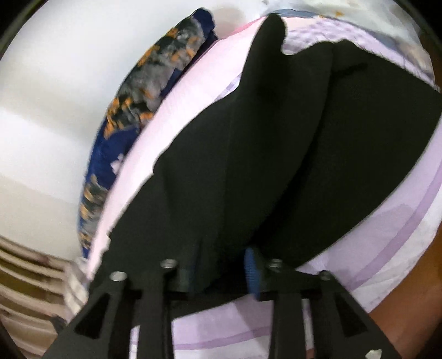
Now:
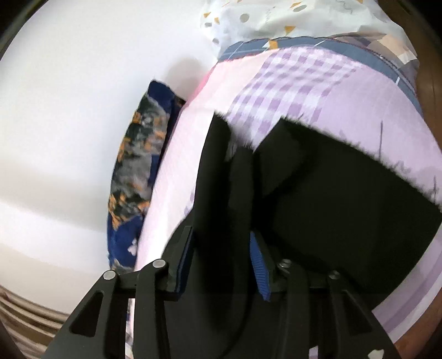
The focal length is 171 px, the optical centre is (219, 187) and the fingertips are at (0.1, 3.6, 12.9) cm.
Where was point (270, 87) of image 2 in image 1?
[325, 30]
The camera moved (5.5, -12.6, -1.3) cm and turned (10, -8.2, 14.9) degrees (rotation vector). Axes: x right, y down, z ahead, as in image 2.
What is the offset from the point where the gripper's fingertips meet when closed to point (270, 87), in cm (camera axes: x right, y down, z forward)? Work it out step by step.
Same point in image 1: (325, 30)
Lens distortion: too large to triangulate
Depth: about 16.0 cm
Right of the camera: about 5.6 cm
Down from the camera: about -11.0 cm
From the fingertips = (right, down, depth) - fingertips = (5.6, -11.0, 16.0) - (0.1, 3.6, 12.9) = (5.5, -14.6, 3.1) cm
Between the fingers? no
